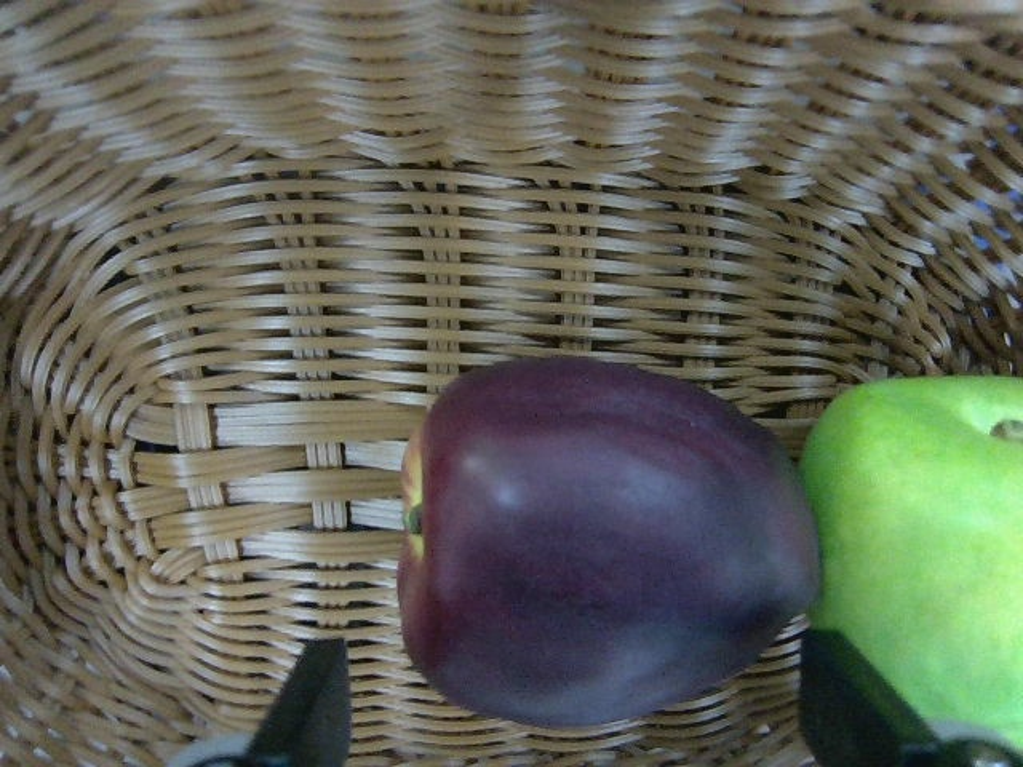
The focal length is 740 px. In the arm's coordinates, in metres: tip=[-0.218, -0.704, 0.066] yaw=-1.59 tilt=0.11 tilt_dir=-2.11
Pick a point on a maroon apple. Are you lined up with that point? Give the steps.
Maroon apple: at (609, 536)
Going straight down, the gripper lands at: (569, 651)
Error right in the picture ≈ 0.004 m
Error up in the picture ≈ 0.034 m
Picture right, in the arm's axes = (cos(yaw), sin(yaw)) = (cos(-1.59), sin(-1.59)) = (-0.019, -1.000)
Picture up, in the arm's axes = (-sin(yaw), cos(yaw)) = (1.000, -0.019)
Move = error right · picture right + error up · picture up = 0.004 · (-0.019, -1.000) + 0.034 · (1.000, -0.019) = (0.034, -0.005) m
Goal = tip + move = (-0.218, -0.704) + (0.034, -0.005) = (-0.184, -0.709) m
Distance to move = √(0.034² + (-0.005)²) = 0.034 m
Lined up (within 0.02 m)? 0.034 ≥ 0.02, so no
